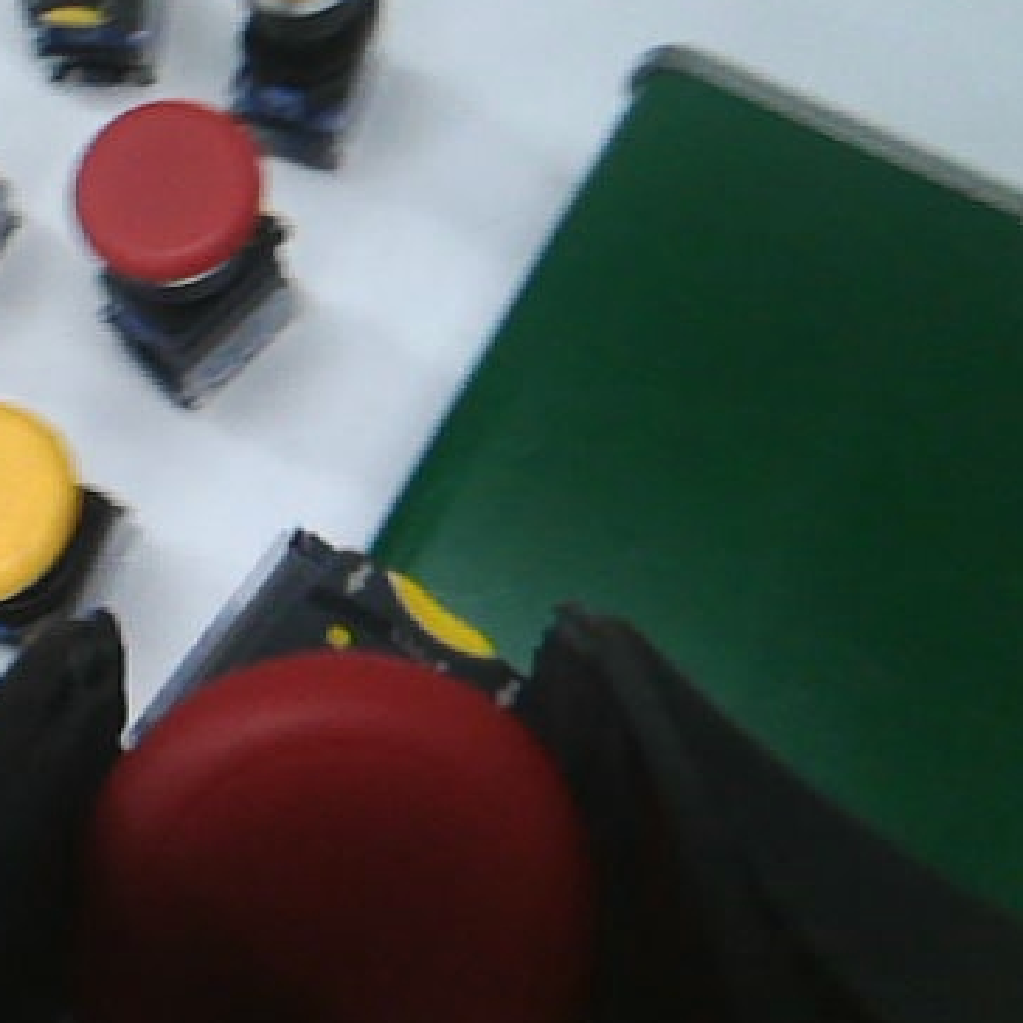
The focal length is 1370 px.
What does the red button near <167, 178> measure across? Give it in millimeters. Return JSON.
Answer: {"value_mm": 36}
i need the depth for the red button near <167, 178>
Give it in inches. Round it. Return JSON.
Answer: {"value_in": 11}
